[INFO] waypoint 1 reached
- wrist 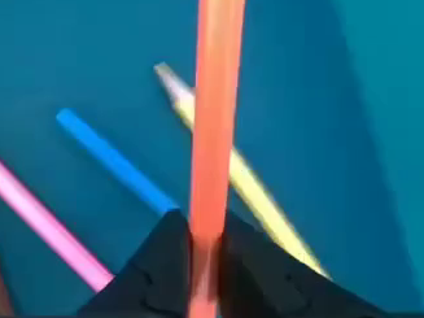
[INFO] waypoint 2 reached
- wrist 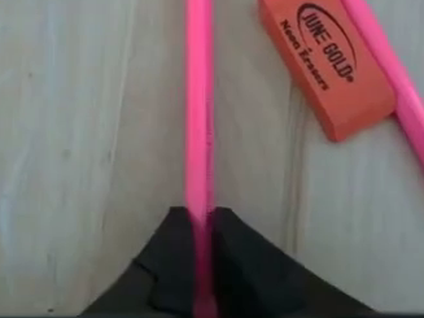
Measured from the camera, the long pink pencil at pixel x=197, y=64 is 0.093 metres away.
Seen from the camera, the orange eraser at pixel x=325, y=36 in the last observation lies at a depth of 0.101 metres.
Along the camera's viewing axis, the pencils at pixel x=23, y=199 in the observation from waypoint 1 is 0.133 metres out.
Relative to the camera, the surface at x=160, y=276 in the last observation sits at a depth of 0.069 metres.
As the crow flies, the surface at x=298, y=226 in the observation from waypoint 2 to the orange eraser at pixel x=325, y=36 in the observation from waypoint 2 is 0.044 metres.
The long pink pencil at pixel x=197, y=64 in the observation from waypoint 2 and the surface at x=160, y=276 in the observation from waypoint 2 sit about 0.047 metres from each other.
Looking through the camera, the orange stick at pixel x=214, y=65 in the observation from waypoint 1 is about 0.069 metres away.
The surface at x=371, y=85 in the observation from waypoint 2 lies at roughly 0.100 metres from the camera.
